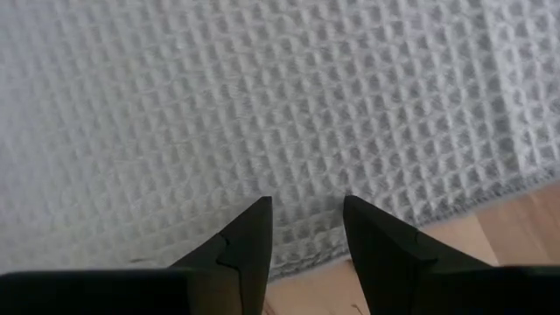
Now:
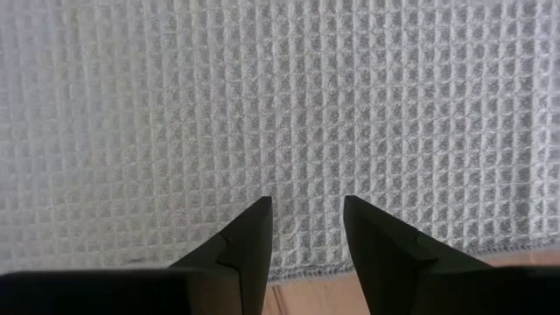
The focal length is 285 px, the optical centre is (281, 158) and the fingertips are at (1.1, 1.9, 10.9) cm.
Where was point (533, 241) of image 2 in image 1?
[527, 178]
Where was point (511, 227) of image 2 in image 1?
[498, 168]
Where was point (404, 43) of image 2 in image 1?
out of view
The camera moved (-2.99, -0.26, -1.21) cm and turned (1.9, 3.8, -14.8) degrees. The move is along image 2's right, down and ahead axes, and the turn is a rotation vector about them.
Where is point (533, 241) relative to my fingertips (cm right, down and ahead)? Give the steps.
Same point in image 1: (527, 178)
Lens distortion: small
Corrected for the turn = (527, 178) rotated by (-1.9, -3.8, 14.8) degrees = (484, 243)
Shift in x = 484 - 533 = -49 px
Pixels from centre = 484 - 281 = 203 px
Depth = (focal length · move right - pixels from centre · move ahead) / shift = (285 · (-2.99) - 203 · (-1.21)) / (-49) = (-852.15 - (-245.63)) / (-49) = -606.52 / (-49) = 12.4 cm
Right of the camera = (x - centre x) · depth / focal length = (533 - 281) · 12.4 / 285 = 11.0 cm
Down from the camera = (y - centre y) · depth / focal length = (241 - 158) · 12.4 / 285 = 3.6 cm
Offset = (right, down, depth) - fingertips = (11.0, 3.6, 12.4) - (1.1, 1.9, 10.9) = (9.9, 1.7, 1.5) cm
Would the fingertips close on that exact spot? no
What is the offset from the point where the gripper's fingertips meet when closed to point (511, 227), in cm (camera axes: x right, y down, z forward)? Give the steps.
Same point in image 1: (498, 168)
Lens distortion: small
Corrected for the turn = (498, 168) rotated by (-1.9, -3.8, 14.8) degrees = (460, 227)
Shift in x = 460 - 511 = -51 px
Pixels from centre = 460 - 281 = 179 px
Depth = (focal length · move right - pixels from centre · move ahead) / shift = (285 · (-2.99) - 179 · (-1.21)) / (-51) = (-852.15 - (-216.59)) / (-51) = -635.56 / (-51) = 12.5 cm
Right of the camera = (x - centre x) · depth / focal length = (511 - 281) · 12.5 / 285 = 10.1 cm
Down from the camera = (y - centre y) · depth / focal length = (227 - 158) · 12.5 / 285 = 3.0 cm
Offset = (right, down, depth) - fingertips = (10.1, 3.0, 12.5) - (1.1, 1.9, 10.9) = (9.0, 1.1, 1.6) cm
Would the fingertips close on that exact spot? no
